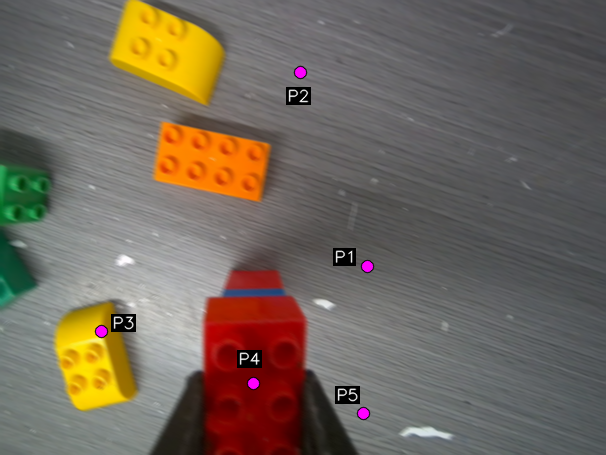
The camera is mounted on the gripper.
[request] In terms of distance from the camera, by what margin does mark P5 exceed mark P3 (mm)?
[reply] 43 mm
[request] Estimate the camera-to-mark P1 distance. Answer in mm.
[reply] 183 mm
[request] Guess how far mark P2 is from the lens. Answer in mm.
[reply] 168 mm
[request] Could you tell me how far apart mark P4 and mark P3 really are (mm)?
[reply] 127 mm
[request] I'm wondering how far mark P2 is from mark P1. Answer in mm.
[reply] 118 mm
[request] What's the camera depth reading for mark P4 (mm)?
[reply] 81 mm
